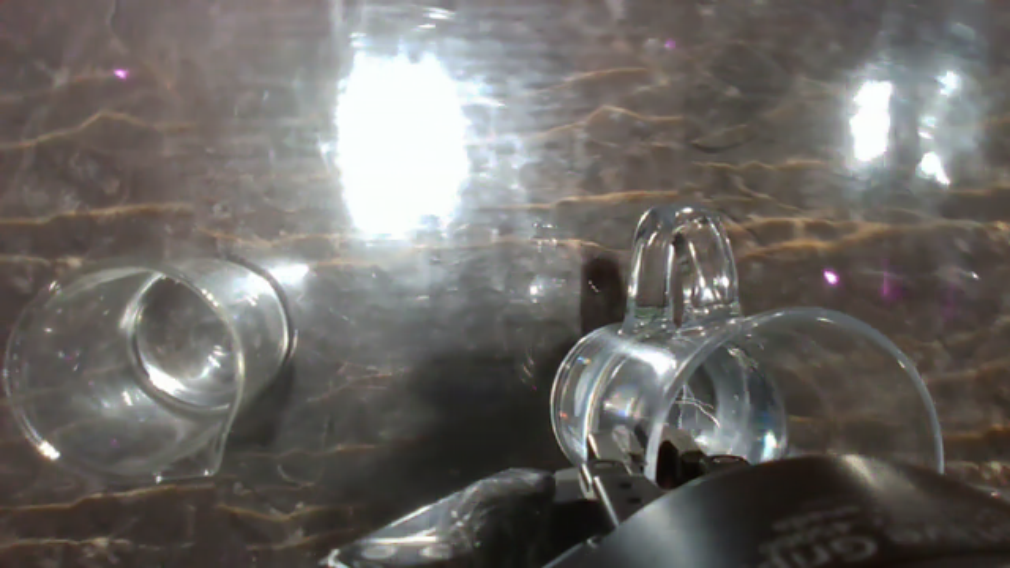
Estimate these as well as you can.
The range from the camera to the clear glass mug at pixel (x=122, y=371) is 34.7 centimeters.
